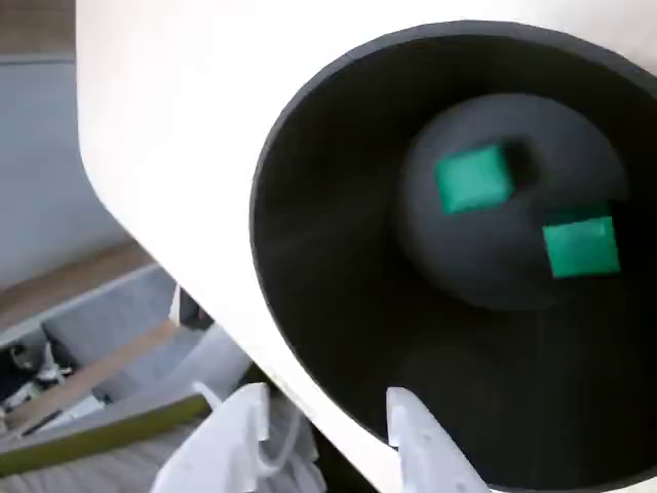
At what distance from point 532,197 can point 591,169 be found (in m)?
0.03

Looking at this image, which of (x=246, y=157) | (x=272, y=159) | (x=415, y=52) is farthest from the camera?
(x=246, y=157)

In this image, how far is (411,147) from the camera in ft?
0.75

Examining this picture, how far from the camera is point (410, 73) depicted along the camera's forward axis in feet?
0.46

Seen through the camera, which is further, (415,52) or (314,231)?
(314,231)

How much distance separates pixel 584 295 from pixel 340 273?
9.7 centimetres

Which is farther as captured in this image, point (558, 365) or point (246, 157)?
point (246, 157)

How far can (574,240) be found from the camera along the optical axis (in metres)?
0.18

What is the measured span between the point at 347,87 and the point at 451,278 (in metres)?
0.13

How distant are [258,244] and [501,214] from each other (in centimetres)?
9.7

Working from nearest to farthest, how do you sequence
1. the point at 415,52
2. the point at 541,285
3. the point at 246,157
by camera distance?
the point at 415,52
the point at 541,285
the point at 246,157

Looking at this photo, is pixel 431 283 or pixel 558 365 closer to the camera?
pixel 558 365

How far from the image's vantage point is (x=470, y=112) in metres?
0.21

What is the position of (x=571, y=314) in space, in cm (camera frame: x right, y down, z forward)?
(7.6, 2.7, 20.0)

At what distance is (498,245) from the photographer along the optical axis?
0.744 ft

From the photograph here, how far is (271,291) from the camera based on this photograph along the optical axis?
0.630 ft

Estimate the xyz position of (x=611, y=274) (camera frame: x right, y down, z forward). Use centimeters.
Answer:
(8.9, 1.2, 19.1)

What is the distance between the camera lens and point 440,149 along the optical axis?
8.79 inches

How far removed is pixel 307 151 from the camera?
0.17 metres

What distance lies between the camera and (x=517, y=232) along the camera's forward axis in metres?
0.22

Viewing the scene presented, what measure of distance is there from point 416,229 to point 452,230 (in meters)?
0.02

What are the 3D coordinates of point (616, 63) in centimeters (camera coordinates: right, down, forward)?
(3.9, -2.9, 7.7)

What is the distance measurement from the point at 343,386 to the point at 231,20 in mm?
207
